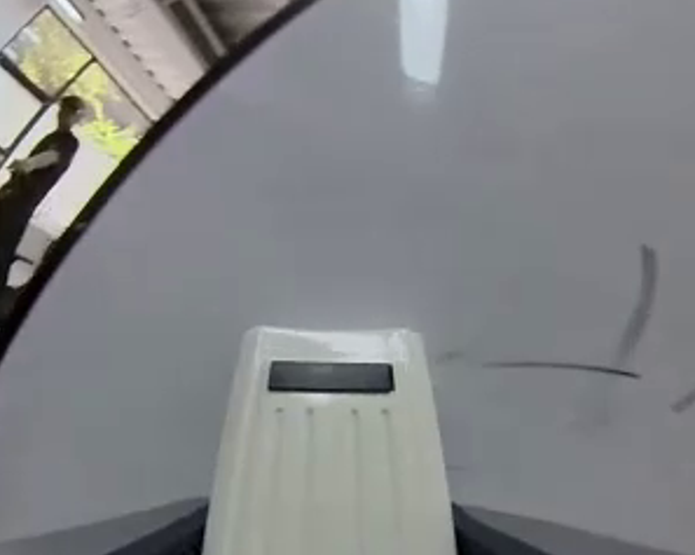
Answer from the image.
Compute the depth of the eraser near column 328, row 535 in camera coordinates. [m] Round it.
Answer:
0.07 meters
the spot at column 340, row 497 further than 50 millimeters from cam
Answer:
yep
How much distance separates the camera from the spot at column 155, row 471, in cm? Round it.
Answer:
11 centimeters
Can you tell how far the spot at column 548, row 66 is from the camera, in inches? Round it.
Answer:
6 inches
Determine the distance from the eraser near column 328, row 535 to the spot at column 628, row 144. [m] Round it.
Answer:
0.19 meters
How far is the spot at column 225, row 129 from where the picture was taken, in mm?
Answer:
183 millimeters
